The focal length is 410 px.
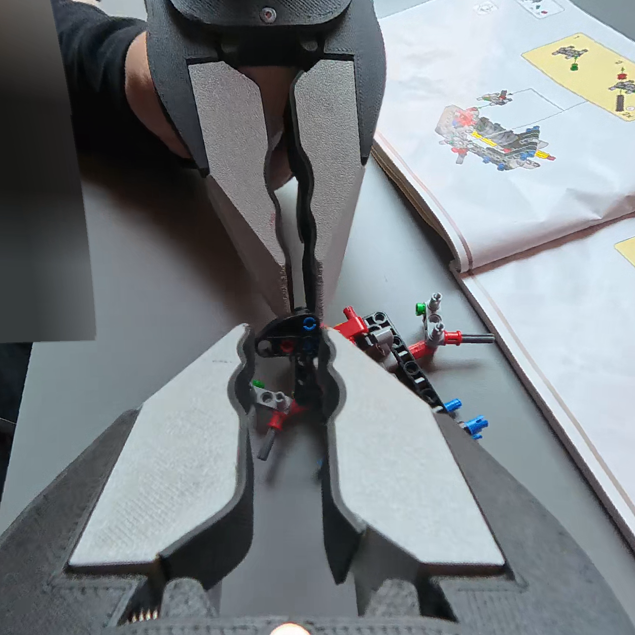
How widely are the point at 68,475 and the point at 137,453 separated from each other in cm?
1.3

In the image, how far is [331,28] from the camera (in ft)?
0.58

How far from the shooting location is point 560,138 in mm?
276

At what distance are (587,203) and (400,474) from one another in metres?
0.22

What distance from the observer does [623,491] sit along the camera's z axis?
0.17 meters

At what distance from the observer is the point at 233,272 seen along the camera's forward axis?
25.7 cm

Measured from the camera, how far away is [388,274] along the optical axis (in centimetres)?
24.5

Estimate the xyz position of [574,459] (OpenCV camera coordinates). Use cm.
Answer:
(11.2, 6.4, 18.2)

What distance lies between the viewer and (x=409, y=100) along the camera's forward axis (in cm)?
31.6

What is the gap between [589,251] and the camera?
235 millimetres

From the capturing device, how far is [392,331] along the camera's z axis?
210mm

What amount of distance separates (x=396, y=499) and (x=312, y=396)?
111 millimetres

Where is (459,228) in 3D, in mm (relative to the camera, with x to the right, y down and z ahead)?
(75, -45, 236)

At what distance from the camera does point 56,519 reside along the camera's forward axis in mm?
63

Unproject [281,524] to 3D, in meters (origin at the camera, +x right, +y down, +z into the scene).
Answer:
(-0.017, 0.095, 0.175)

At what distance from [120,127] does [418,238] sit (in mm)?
223

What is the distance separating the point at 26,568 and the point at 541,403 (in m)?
0.20
